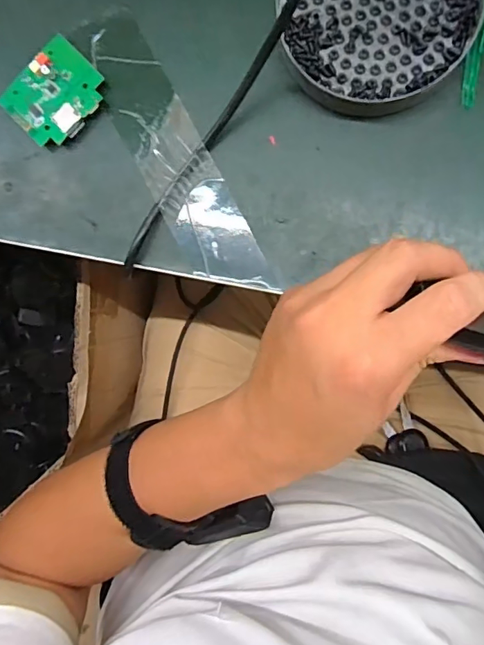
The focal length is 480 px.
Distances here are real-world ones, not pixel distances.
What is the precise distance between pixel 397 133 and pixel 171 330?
296mm

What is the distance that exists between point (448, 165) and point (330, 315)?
5.94 inches

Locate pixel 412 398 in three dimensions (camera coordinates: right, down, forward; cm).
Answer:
(16.9, 7.5, 47.1)

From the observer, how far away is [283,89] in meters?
0.29

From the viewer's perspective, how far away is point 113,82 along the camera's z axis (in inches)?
12.14

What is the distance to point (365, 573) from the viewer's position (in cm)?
28.9

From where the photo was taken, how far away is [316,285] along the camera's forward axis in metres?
0.22

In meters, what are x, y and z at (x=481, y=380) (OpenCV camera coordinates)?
(0.221, 0.054, 0.438)

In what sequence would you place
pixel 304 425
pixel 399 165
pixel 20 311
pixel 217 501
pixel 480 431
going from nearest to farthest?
pixel 304 425
pixel 217 501
pixel 399 165
pixel 480 431
pixel 20 311

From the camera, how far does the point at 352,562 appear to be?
295 mm

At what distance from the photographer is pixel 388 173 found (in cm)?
29.1

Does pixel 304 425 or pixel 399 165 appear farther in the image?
pixel 399 165

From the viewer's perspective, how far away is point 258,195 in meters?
0.30

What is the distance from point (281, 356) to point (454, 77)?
206 mm

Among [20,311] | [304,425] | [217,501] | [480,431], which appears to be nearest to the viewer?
[304,425]

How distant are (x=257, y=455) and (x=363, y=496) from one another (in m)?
0.16

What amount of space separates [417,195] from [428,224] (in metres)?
0.02

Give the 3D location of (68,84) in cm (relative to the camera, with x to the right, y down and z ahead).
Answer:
(-11.0, -15.1, 30.4)

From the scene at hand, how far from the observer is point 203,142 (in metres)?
0.30

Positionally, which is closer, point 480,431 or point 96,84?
point 96,84

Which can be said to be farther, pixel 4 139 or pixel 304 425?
pixel 4 139

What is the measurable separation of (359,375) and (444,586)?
195 mm

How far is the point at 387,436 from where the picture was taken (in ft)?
1.54
